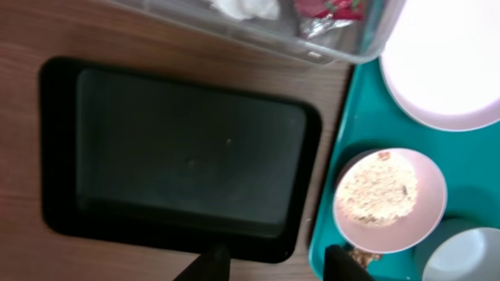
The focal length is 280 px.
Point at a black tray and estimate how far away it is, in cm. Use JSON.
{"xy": [177, 158], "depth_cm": 32.0}
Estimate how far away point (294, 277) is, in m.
0.373
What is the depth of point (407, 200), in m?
0.328
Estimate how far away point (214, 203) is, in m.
0.337
